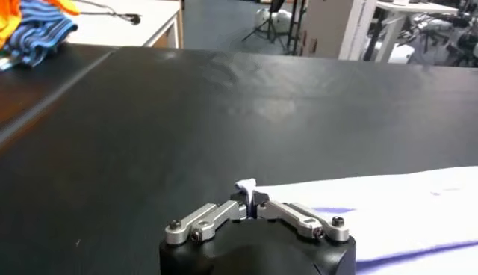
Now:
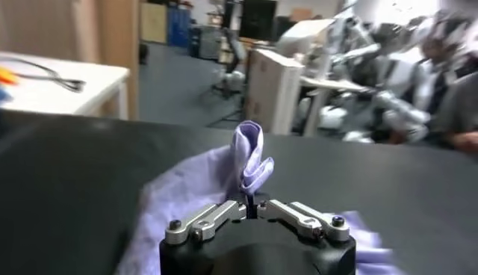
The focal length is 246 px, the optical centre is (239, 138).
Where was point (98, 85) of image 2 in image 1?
[155, 18]
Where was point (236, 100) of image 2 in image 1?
[283, 42]
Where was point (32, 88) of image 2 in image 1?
[91, 23]
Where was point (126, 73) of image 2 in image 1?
[178, 7]
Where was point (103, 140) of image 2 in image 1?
[176, 69]
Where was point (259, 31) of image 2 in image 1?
out of view
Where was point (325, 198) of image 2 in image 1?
[459, 130]
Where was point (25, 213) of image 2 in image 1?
[119, 139]
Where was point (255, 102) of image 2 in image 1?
[311, 38]
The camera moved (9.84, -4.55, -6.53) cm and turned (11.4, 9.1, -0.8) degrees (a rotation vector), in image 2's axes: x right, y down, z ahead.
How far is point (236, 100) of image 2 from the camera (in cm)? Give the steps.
Match in image 1: (283, 42)
Lens distortion: small
With the camera's turn undone = (283, 42) rotated by (-11.4, -9.1, 0.8) degrees = (243, 96)
Parallax in x = 243 - 236 = 7 px, too small to triangulate
Depth by eye ≈ 349.2 cm
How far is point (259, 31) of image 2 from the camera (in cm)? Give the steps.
Match in image 1: out of view, so can't triangulate
Depth by eye ≈ 208.0 cm
